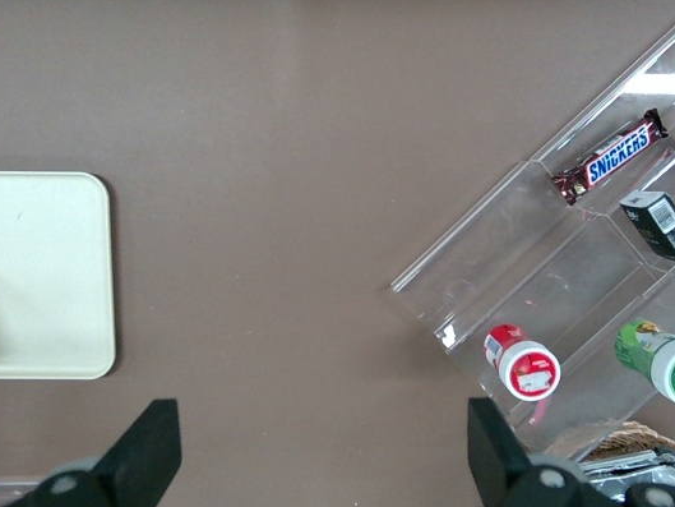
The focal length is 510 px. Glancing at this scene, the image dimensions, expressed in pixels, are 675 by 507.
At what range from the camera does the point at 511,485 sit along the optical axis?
0.341ft

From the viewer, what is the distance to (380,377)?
2.084 feet

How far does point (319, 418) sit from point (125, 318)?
270 millimetres

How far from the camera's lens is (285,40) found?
1.916 ft

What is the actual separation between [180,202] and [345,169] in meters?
0.203

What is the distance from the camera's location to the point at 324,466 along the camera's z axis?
2.162 ft

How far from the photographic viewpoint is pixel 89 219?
0.622m

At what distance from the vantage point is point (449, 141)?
1.949 ft

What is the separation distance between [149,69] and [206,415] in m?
0.427

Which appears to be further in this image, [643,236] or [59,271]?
[59,271]

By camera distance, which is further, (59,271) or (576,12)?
(59,271)

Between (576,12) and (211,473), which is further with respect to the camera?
(211,473)

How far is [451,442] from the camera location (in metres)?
0.648

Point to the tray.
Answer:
(19, 271)

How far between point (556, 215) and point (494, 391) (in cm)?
22.1

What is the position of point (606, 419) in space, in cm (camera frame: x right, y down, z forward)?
(30.6, 18.8, 57.6)

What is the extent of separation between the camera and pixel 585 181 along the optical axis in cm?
53.9

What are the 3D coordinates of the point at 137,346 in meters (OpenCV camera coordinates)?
(-0.247, 0.115, 0.647)
